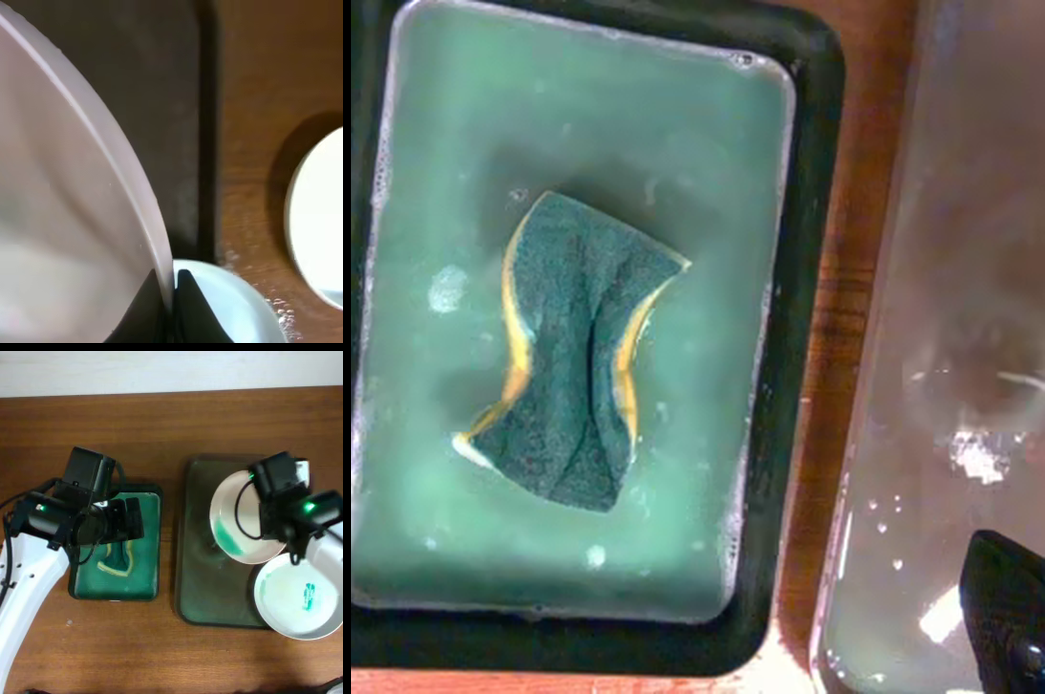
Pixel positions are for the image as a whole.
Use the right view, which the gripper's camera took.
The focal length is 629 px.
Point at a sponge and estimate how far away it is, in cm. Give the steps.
Location: (575, 348)
Endpoints: (526, 491), (610, 216)
Apparent size = sqrt((610 - 526)^2 + (491 - 216)^2) = 288 px
Real size: about 11.7 cm
Distance = focal length * real size / apparent size = 629 * 11.7 / 288 = 25.6 cm
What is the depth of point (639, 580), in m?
0.286
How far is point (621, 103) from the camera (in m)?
0.272
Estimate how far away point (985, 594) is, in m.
0.089
